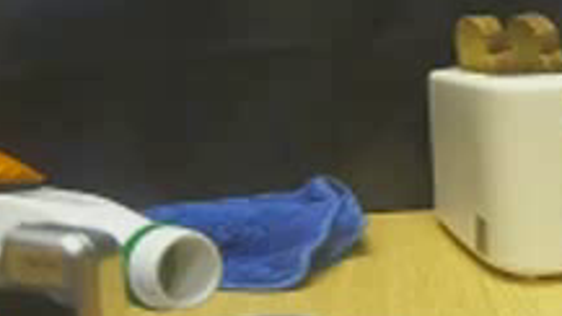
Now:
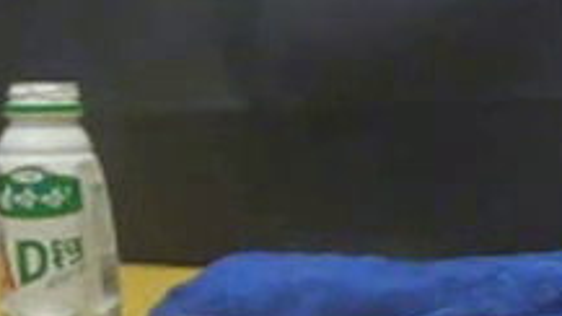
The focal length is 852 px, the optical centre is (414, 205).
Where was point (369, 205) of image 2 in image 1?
[92, 161]
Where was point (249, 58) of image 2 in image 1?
out of view
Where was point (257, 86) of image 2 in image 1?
out of view
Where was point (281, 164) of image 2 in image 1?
[13, 127]
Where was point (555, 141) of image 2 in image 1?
[254, 92]
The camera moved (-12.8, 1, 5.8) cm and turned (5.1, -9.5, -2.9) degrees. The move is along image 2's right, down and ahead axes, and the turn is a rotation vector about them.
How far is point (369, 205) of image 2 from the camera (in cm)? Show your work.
Same point in image 1: (92, 161)
Lens distortion: too large to triangulate
Depth by eye ≈ 71.5 cm
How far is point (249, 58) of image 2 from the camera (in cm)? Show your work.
Same point in image 1: out of view, so can't triangulate
Depth by eye ≈ 69.2 cm
